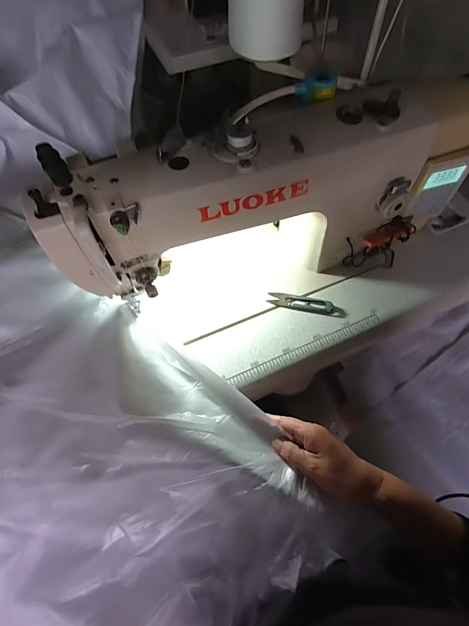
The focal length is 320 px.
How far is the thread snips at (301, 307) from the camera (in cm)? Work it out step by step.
Edges: (266, 298), (345, 312)
Real size ≈ 12.2 cm
Size in the image = √((345 - 266)² + (312 - 298)²) = 80 px
Distance = focal length · real size / size in the image = 320 · 12.2 / 80 = 48.8 cm
